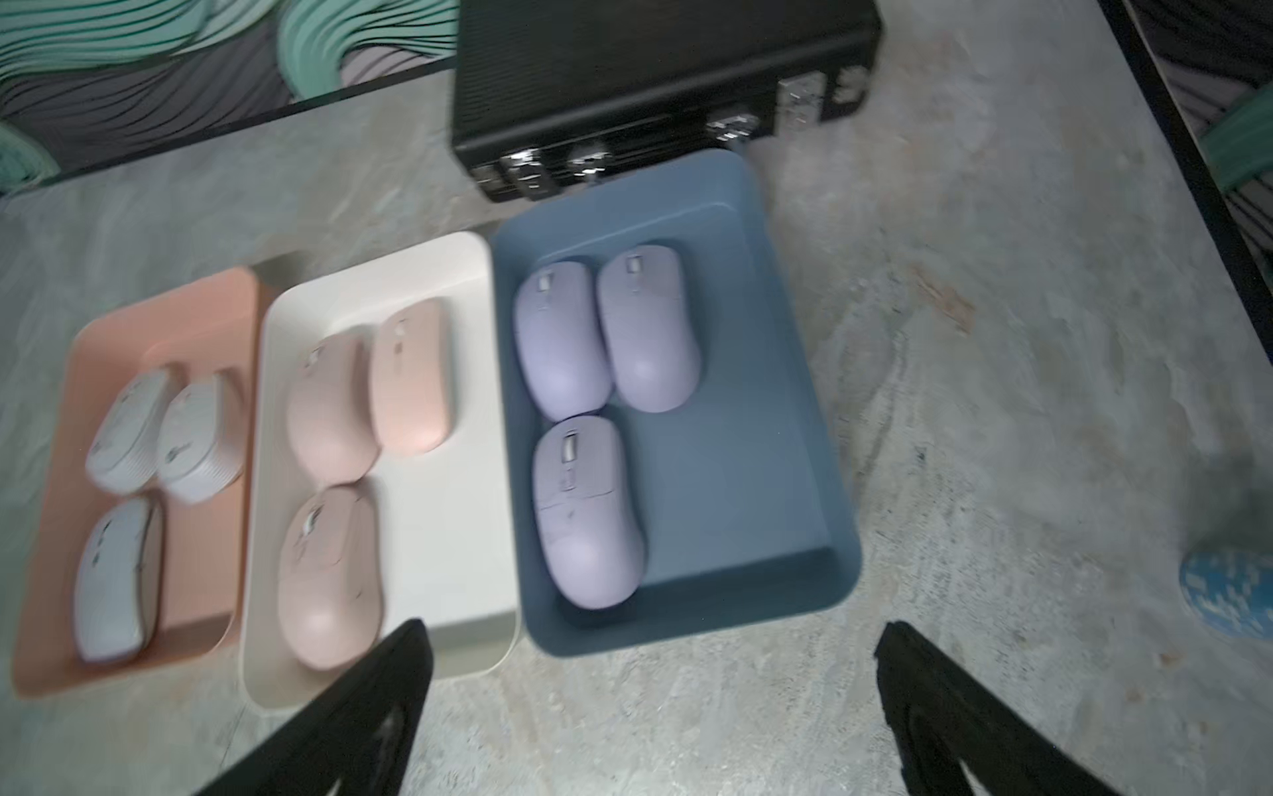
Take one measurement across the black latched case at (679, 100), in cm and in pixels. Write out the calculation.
Real size ≈ 29.7 cm
Endpoints: (453, 100), (863, 100)
Size in the image = 863 - 453 = 410 px
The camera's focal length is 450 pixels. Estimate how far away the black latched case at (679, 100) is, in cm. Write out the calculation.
Distance = focal length · real size / size in the image = 450 · 29.7 / 410 = 32.6 cm
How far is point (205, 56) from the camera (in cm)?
44.0
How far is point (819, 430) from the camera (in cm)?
26.6
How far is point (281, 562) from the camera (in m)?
0.304
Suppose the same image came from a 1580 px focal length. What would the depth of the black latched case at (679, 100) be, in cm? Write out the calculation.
Distance = focal length · real size / size in the image = 1580 · 29.7 / 410 = 114.5 cm
